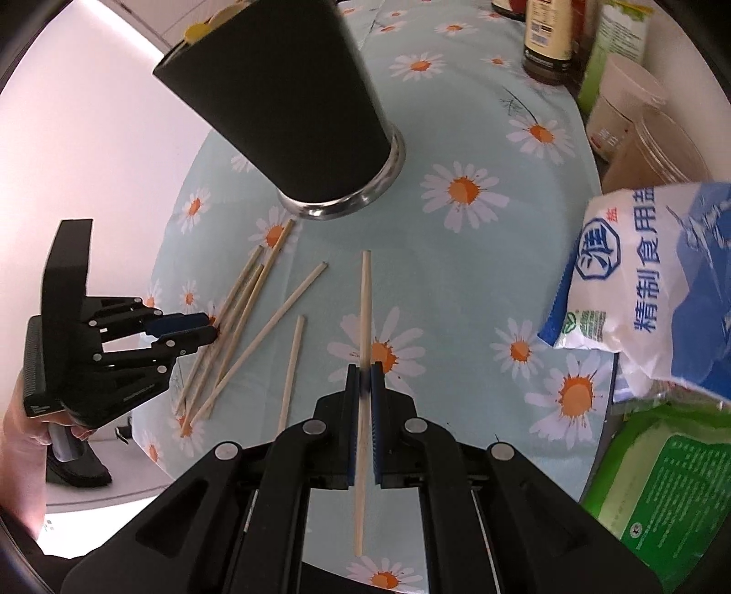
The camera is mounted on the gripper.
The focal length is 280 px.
[request] between the cup near (292, 105) and the spot at (535, 442) which is further from camera
Reply in plain English.
[reply] My answer is the spot at (535, 442).
[request] The spot at (222, 152) and the spot at (460, 126): which is further from the camera? Reply in plain English.
[reply] The spot at (222, 152), by depth.
[request] Judging by depth only, is the spot at (259, 447) nearer to the viewer than the spot at (520, 88)?
[reply] Yes.
[request] Say the depth of the spot at (286, 283). Reply in plain English.
[reply] Its depth is about 211 mm.
[request] In this photo, does the spot at (417, 457) lie less than 90 mm from the point the shot was taken from?
[reply] Yes.
